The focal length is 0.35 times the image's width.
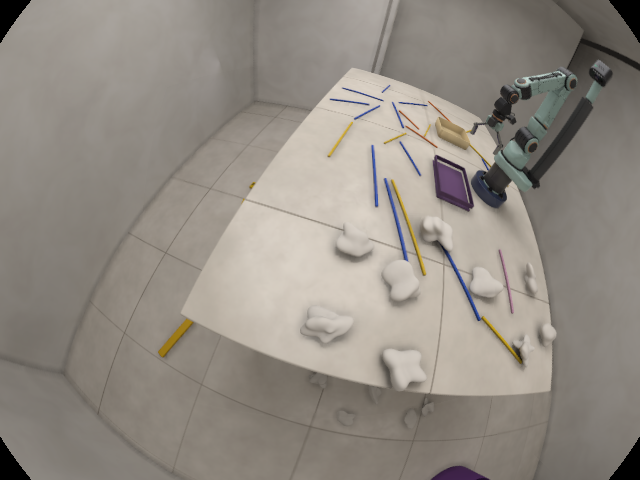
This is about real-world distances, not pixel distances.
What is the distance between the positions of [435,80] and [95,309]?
147.04 inches

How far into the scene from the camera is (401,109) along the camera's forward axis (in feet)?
3.317

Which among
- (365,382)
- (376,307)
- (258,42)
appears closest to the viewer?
(365,382)

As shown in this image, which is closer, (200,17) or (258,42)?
(200,17)

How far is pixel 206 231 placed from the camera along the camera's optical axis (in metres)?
1.370

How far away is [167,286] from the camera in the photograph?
1137 mm

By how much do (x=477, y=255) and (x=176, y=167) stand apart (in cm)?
211.0

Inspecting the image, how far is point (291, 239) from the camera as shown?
51.4cm

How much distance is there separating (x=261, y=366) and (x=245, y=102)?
2635mm

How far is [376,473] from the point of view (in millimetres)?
720

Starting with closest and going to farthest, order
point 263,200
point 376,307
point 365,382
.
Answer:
point 365,382, point 376,307, point 263,200

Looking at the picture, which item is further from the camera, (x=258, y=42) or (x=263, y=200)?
(x=258, y=42)

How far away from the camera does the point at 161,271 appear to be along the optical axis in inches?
46.35

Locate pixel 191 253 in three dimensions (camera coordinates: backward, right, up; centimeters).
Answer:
(-127.4, -81.4, -8.6)

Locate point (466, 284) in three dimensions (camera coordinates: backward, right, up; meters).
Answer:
(-0.507, 0.389, -0.118)

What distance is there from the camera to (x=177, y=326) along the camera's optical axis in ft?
3.382

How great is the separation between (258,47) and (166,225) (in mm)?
2083

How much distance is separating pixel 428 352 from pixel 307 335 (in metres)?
0.265

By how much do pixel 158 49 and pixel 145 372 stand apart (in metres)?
2.007

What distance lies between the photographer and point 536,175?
0.521 metres

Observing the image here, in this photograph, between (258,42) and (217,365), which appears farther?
(258,42)

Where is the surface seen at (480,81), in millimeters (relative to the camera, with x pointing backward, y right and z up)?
(-1632, 1796, 1774)

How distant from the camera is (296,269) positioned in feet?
1.565
